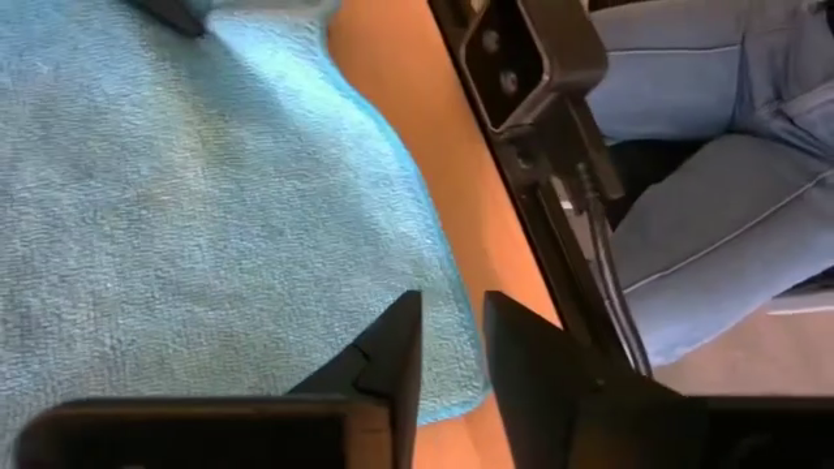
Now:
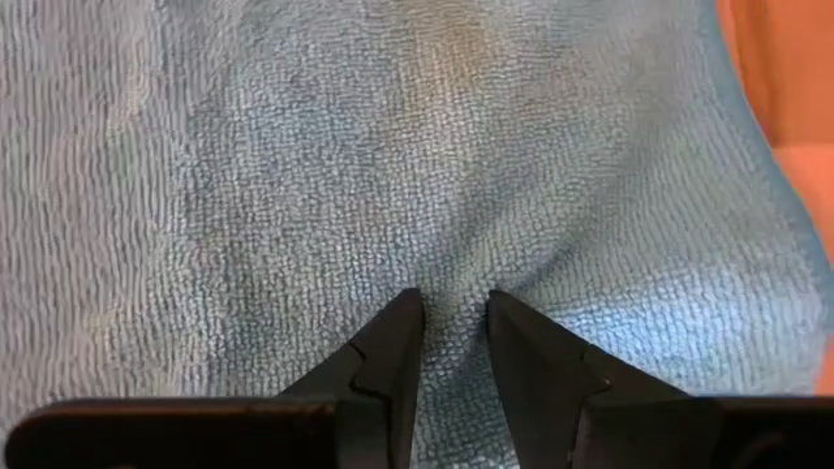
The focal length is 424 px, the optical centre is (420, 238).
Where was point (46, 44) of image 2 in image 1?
out of view
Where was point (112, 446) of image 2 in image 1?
on the gripper
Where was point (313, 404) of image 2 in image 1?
on the gripper
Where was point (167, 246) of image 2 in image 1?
out of view
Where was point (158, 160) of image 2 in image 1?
out of view
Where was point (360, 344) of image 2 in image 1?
on the gripper
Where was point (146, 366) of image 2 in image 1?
out of view
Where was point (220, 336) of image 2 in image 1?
out of view
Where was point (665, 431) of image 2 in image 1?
on the gripper
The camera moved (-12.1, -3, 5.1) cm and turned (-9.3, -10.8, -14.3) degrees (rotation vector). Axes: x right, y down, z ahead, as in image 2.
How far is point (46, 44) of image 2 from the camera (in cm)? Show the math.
Match in image 1: out of view, so can't triangulate
Estimated depth: about 10.1 cm
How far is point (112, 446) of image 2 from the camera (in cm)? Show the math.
Match in image 1: it moves with the camera, so can't triangulate
Estimated depth: about 3.5 cm
